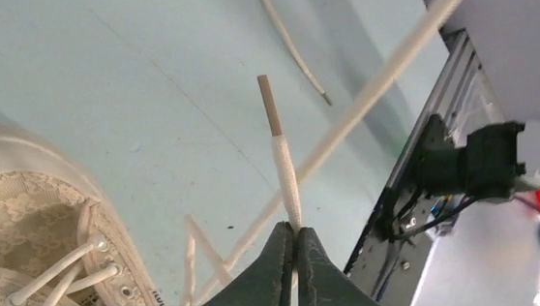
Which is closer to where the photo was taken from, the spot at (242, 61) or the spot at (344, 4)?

spot at (242, 61)

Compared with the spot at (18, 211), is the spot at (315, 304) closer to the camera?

Yes

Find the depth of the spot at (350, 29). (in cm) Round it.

52

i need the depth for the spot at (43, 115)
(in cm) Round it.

29

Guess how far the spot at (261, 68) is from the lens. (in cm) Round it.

41

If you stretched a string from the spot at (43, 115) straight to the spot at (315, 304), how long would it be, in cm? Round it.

27

